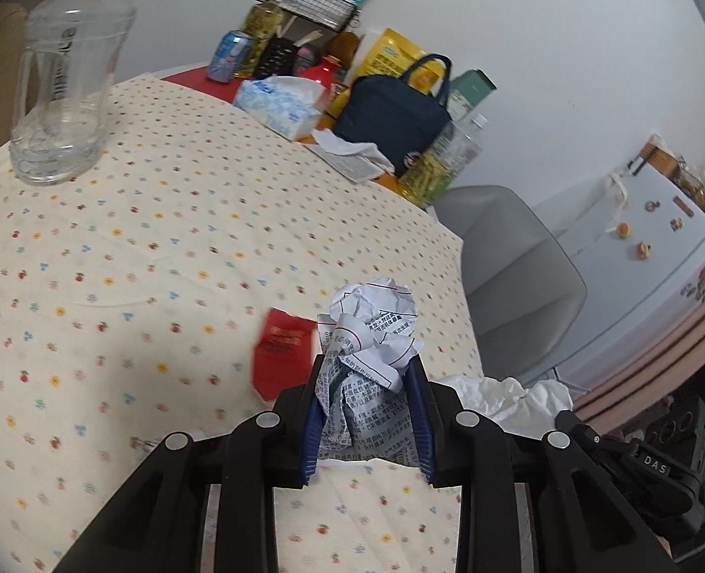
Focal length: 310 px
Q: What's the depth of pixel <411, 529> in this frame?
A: Roughly 0.185 metres from the viewpoint.
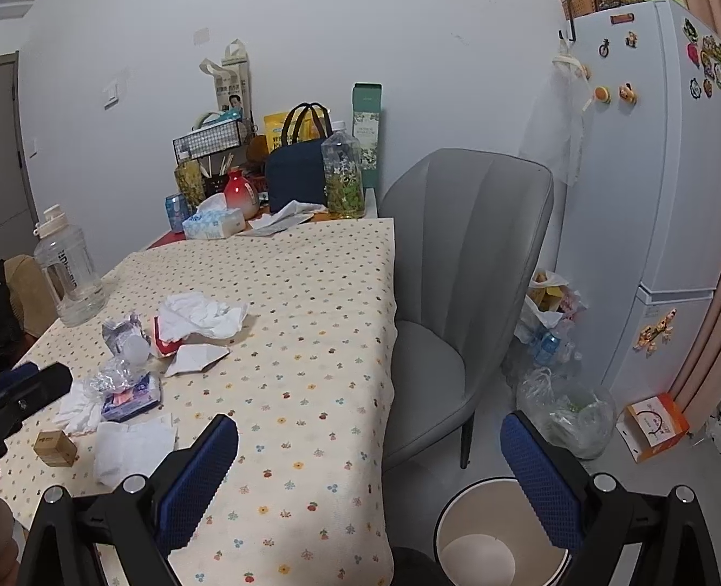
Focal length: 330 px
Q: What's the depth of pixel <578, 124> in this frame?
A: Roughly 0.840 metres from the viewpoint.
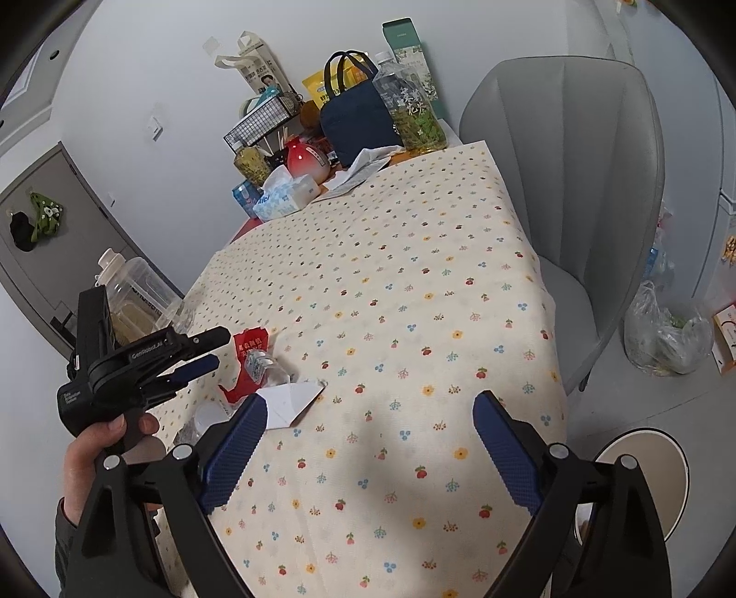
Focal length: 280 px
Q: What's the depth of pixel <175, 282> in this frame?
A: Roughly 1.615 metres from the viewpoint.
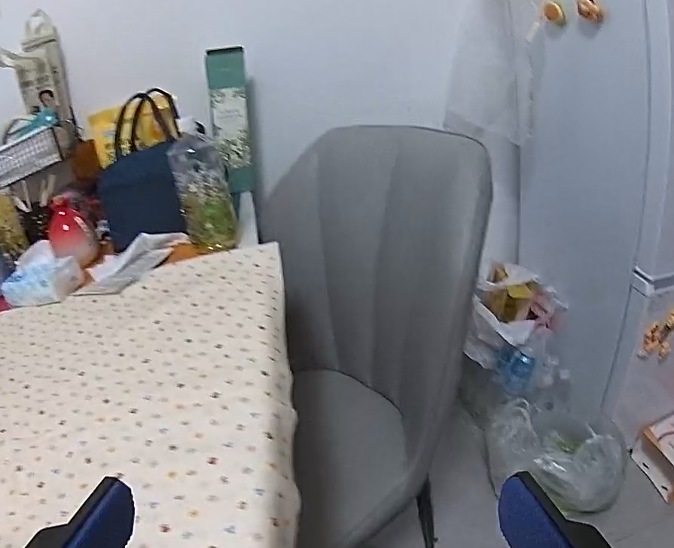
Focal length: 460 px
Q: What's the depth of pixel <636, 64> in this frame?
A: Roughly 0.690 metres from the viewpoint.
